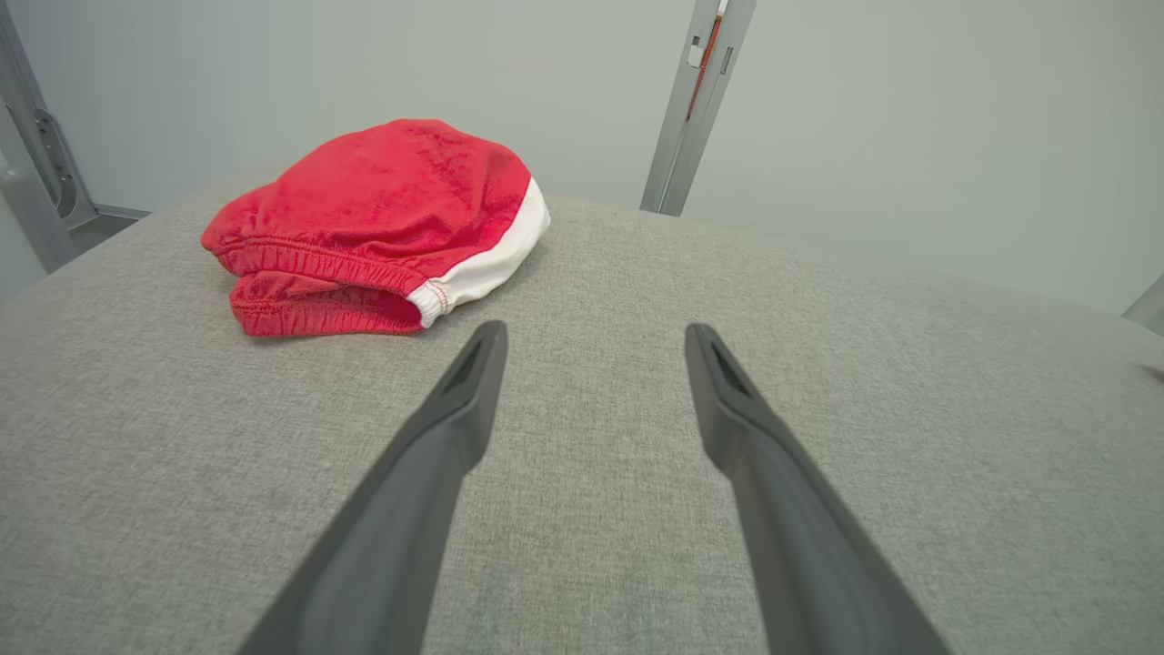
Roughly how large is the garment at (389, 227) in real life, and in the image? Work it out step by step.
Real size ~ 18.2 cm
Edge pixels: (234, 313), (517, 158)
Apparent size = sqrt((517 - 234)**2 + (313 - 158)**2) = 323 px
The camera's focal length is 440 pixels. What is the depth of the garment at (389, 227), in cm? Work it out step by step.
Distance from the camera = focal length * real size / apparent size = 440 * 18.2 / 323 = 24.8 cm
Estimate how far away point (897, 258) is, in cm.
78.1
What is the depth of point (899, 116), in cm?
64.3
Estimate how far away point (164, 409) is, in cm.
17.7
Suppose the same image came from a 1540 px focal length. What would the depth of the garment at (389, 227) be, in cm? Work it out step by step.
Distance from the camera = focal length * real size / apparent size = 1540 * 18.2 / 323 = 86.8 cm
